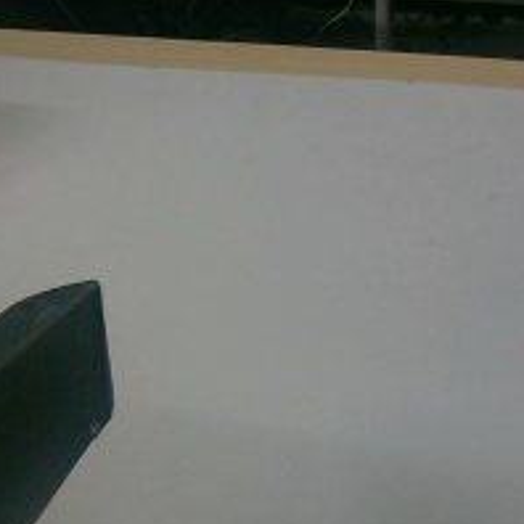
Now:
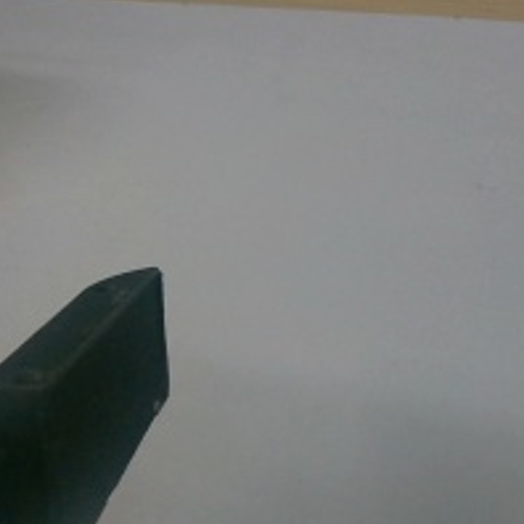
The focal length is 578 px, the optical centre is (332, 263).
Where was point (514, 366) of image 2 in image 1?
[466, 417]
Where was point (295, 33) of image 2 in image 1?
[259, 96]
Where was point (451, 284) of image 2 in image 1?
[406, 339]
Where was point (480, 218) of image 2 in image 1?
[433, 274]
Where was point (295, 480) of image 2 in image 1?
out of view
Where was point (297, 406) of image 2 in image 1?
[262, 462]
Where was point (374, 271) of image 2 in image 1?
[335, 328]
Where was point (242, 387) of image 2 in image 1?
[209, 445]
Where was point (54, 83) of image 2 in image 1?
[26, 146]
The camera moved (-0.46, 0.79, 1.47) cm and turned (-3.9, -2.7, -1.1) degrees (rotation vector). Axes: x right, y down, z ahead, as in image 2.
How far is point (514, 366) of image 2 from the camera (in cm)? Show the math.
In image 1: (466, 417)
Lens distortion: small
Corrected for the turn = (466, 417) rotated by (3.9, 2.7, 1.1) degrees = (490, 380)
Parallax in x = 490 - 514 = -24 px
Pixels from centre = 490 - 332 = 158 px
Depth = (focal length * move right - pixels from centre * move ahead) / parallax = (578 * (-0.46) - 158 * 1.47) / (-24) = (-265.88 - 232.26) / (-24) = -498.14 / (-24) = 20.8 cm
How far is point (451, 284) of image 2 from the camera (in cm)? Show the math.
In image 1: (406, 339)
Lens distortion: small
Corrected for the turn = (406, 339) rotated by (3.9, 2.7, 1.1) degrees = (432, 301)
Parallax in x = 432 - 451 = -19 px
Pixels from centre = 432 - 332 = 100 px
Depth = (focal length * move right - pixels from centre * move ahead) / parallax = (578 * (-0.46) - 100 * 1.47) / (-19) = (-265.88 - 147) / (-19) = -412.88 / (-19) = 21.7 cm
